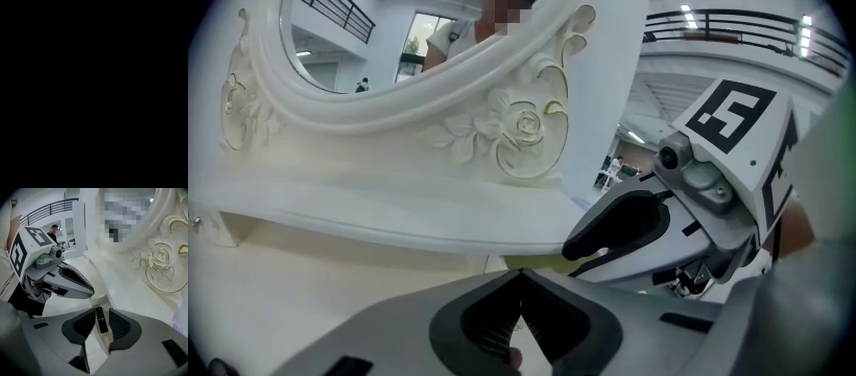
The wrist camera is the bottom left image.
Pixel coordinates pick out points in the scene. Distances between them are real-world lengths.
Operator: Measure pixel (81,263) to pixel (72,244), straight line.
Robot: Straight line: 242.6 cm.
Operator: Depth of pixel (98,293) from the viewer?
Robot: The camera is 24.7 cm from pixel (98,293).
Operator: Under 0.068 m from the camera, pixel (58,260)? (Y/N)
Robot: N
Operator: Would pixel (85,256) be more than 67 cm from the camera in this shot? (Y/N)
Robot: N
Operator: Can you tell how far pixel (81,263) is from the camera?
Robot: I'd estimate 52.9 cm.
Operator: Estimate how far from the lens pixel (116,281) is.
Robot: 16.0 cm from the camera.
